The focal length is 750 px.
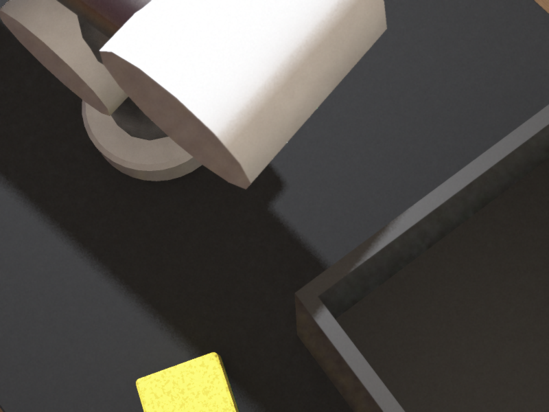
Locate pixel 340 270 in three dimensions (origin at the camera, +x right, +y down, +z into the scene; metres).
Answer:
(0.032, 0.031, 0.366)

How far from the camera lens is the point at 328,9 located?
30.4 centimetres

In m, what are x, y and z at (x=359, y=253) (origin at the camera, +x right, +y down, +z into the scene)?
(0.041, 0.023, 0.368)

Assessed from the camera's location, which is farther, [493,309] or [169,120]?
[493,309]

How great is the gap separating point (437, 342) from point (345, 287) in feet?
0.606

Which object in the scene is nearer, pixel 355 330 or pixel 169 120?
pixel 169 120

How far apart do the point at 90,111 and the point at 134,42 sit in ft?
1.008

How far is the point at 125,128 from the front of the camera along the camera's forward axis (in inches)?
22.60

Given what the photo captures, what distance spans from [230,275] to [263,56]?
31.7 cm

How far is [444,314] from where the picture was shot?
57.4cm

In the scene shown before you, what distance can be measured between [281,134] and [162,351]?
1.013ft

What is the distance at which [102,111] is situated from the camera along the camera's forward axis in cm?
46.8

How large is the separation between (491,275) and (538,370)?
0.078 metres

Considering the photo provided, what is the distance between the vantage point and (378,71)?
0.630 metres

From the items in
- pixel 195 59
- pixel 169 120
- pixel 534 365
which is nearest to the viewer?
pixel 195 59

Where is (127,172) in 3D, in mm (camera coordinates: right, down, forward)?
(-117, -27, 599)

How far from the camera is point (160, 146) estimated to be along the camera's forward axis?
58.3 cm

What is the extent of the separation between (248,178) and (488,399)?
33.1 cm

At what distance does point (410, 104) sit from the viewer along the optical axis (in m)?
0.622

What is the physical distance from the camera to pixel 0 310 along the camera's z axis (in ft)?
1.934

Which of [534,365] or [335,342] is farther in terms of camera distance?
[534,365]

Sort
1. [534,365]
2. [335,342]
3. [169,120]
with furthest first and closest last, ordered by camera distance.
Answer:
[534,365] > [335,342] > [169,120]

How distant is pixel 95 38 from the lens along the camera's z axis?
1.303ft
